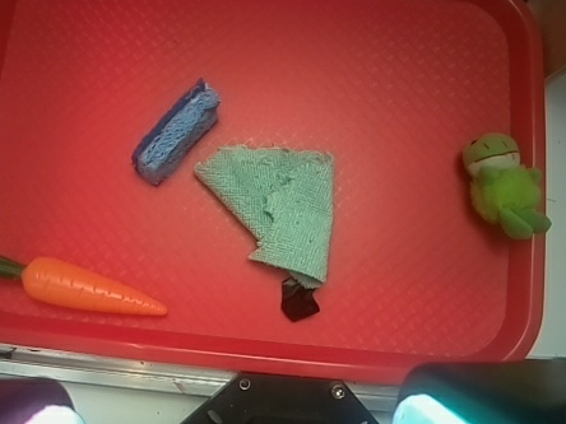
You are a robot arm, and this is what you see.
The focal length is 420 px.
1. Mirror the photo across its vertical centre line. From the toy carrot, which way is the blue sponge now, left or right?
Left.
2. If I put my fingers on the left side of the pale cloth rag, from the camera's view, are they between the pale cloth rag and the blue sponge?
Yes.
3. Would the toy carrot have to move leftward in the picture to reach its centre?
No.
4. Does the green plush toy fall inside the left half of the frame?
No.
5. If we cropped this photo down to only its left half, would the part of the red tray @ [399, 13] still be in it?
No.
